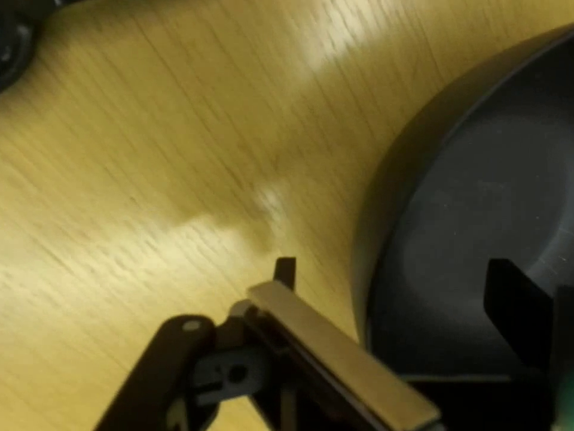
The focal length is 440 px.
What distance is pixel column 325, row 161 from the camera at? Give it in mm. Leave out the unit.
179

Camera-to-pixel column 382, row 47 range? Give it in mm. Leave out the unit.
167

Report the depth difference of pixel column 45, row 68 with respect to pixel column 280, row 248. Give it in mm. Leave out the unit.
-42

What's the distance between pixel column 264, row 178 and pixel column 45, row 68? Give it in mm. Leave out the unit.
82

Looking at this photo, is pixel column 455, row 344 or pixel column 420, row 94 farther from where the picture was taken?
pixel column 455, row 344

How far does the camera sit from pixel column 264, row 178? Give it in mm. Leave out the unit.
176

